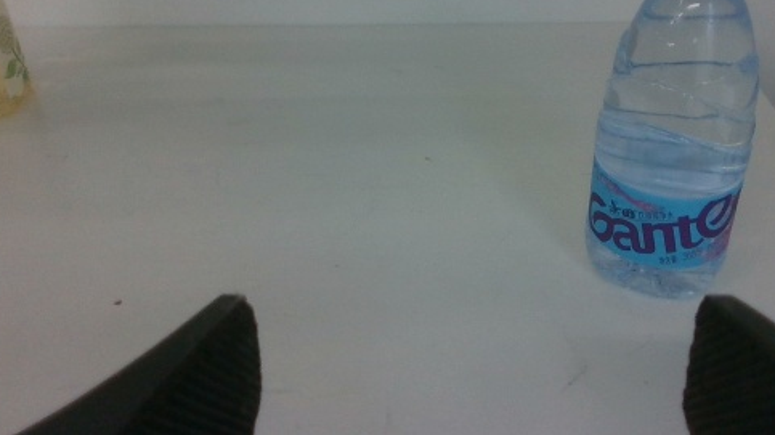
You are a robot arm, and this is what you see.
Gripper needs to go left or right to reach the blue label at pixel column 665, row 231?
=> Right for the blue label at pixel column 665, row 231.
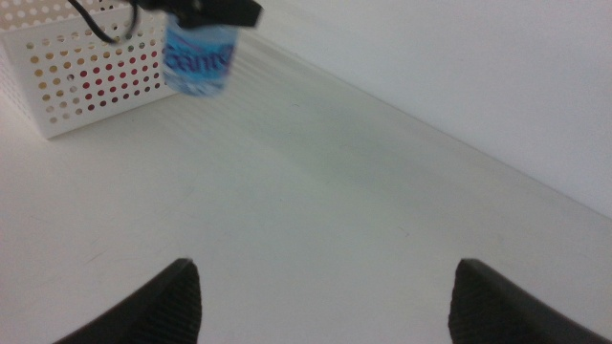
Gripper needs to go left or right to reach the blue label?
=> Left for the blue label.
